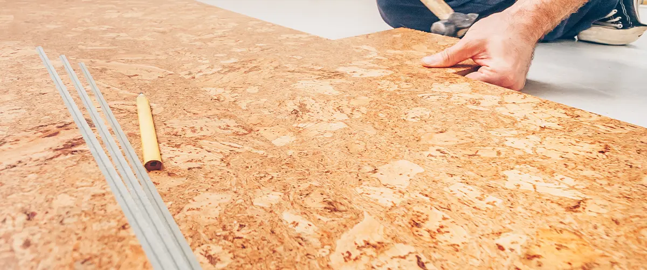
At what distance from the camera does the yellow pencil at x=148, y=135 appear? 693 mm
At what distance from the camera does point x=337, y=220 appear? 579 mm
At what distance from the camera does point x=553, y=202 appear? 595 mm
At what distance from the camera does point x=552, y=184 appear? 623 mm
At what distance from the camera does point x=582, y=205 appear? 591 mm
How far is the yellow pencil at x=148, y=135 from point x=337, y=220? 282 mm
